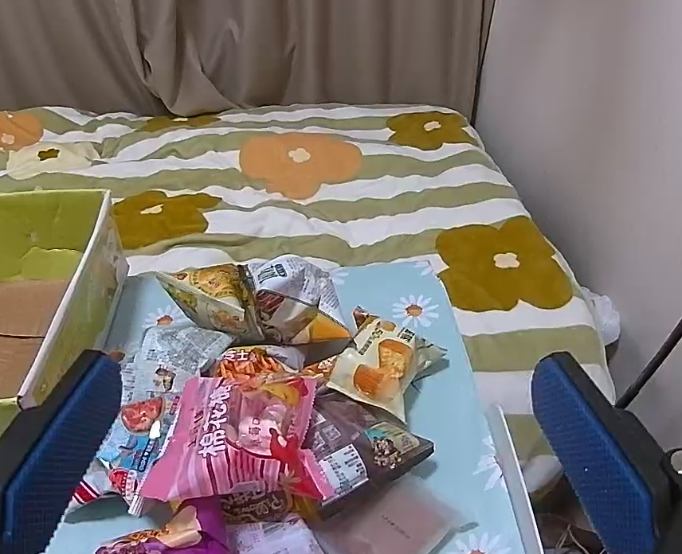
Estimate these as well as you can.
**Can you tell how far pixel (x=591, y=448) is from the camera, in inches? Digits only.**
3.5

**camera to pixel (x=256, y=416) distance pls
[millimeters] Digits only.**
308

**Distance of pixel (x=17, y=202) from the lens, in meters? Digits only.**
0.503

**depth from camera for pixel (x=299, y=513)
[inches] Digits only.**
13.3

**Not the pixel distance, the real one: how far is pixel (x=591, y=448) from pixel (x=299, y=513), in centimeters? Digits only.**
29.8

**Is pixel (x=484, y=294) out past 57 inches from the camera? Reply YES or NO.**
NO

